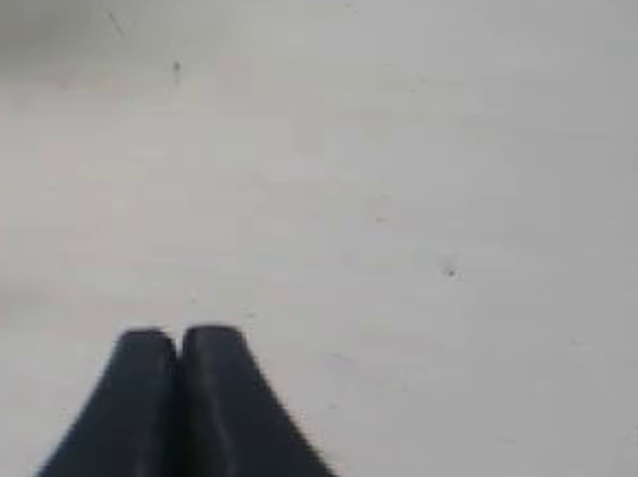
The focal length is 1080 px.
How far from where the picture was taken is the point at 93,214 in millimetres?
425

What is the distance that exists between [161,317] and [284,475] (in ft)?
0.98

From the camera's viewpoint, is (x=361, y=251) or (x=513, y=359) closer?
(x=513, y=359)

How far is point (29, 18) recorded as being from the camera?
54.4 cm

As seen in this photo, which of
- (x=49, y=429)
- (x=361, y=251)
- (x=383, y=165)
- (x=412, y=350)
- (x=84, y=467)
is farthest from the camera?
(x=383, y=165)

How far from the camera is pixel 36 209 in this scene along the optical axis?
0.42 meters

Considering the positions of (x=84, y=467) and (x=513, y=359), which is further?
(x=513, y=359)

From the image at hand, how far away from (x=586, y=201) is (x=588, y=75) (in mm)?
103

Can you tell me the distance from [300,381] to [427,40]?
245 mm

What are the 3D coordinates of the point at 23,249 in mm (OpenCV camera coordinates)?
(-112, 5, 405)

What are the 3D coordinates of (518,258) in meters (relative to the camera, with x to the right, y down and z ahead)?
(0.074, 0.007, 0.426)

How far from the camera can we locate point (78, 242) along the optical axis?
410 mm

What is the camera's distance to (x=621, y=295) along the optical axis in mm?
416

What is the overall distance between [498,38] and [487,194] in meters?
0.14

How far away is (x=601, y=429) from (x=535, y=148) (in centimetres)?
15.5

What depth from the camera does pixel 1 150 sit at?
45.2cm

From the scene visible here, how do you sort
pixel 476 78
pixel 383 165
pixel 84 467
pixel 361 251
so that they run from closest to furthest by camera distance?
pixel 84 467, pixel 361 251, pixel 383 165, pixel 476 78

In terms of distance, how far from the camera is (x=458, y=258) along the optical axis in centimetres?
42.3

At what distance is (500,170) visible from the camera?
0.47 metres

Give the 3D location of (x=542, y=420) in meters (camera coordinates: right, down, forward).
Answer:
(0.069, 0.057, 0.366)

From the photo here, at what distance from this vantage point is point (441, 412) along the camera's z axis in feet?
1.19

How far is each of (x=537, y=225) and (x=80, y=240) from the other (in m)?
0.18

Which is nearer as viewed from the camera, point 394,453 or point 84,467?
point 84,467
